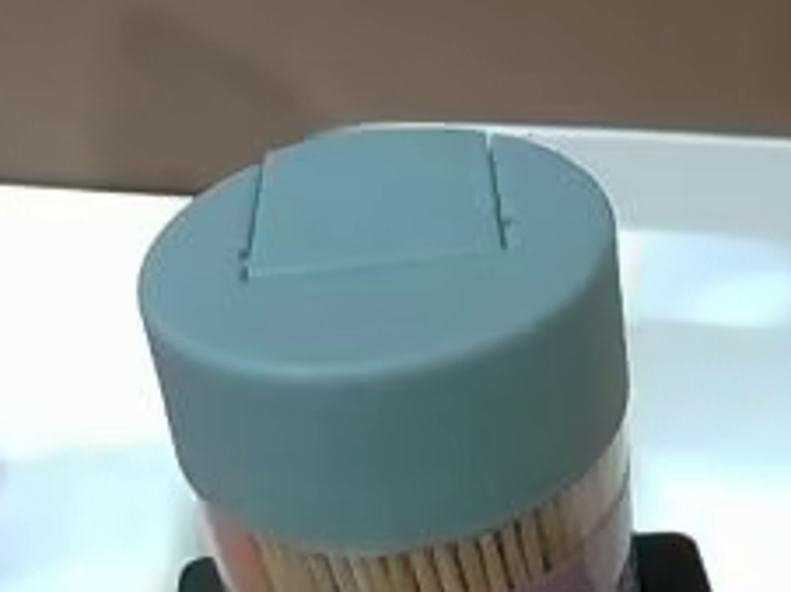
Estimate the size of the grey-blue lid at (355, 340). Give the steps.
Real size ≈ 4.2 cm
Edge pixels: (156, 359), (620, 316)
Size in the image = √((620 - 156)² + (359 - 316)²) = 466 px
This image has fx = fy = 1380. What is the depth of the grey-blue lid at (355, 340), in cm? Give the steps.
Distance from the camera = focal length · real size / size in the image = 1380 · 4.2 / 466 = 12.4 cm
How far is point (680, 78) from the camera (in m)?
0.48
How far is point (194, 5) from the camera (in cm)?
48.6
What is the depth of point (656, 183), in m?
0.35
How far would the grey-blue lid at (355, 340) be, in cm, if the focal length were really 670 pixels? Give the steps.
Distance from the camera = focal length · real size / size in the image = 670 · 4.2 / 466 = 6.0 cm
